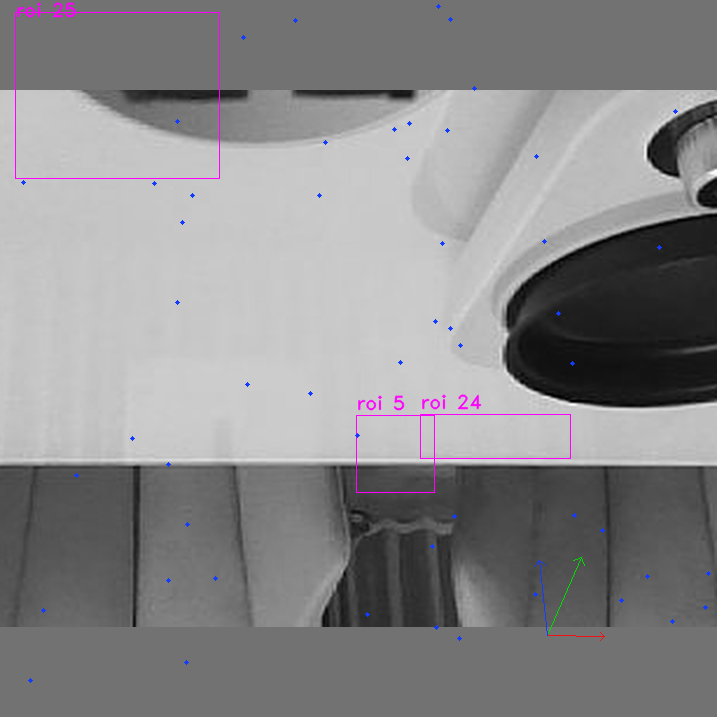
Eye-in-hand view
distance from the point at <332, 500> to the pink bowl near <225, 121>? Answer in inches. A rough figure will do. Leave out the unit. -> 38
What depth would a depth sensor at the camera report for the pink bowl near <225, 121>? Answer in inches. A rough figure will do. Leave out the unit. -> 15
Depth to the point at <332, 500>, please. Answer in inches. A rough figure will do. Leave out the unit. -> 51
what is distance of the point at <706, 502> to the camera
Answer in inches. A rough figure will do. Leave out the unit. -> 63
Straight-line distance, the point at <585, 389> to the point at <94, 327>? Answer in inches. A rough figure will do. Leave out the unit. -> 11
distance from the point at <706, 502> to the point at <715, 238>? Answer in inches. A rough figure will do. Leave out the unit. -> 48
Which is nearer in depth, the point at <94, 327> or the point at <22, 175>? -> point at <22, 175>
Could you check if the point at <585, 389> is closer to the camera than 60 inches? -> Yes
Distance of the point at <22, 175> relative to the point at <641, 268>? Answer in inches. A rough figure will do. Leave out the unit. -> 11
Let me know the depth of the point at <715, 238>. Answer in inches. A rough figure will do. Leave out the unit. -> 17
